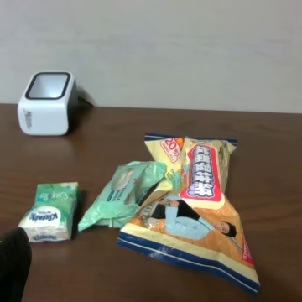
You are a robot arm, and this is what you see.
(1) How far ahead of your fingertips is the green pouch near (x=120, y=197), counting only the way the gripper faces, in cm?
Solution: 18.5 centimetres
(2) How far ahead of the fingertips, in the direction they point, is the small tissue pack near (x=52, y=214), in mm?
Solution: 162 millimetres
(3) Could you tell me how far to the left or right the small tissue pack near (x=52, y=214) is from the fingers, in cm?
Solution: left 11.9 centimetres
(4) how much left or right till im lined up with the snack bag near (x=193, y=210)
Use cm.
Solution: right 3.1 centimetres
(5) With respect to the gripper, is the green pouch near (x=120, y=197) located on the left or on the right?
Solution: left
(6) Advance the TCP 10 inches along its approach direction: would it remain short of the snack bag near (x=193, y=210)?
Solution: no
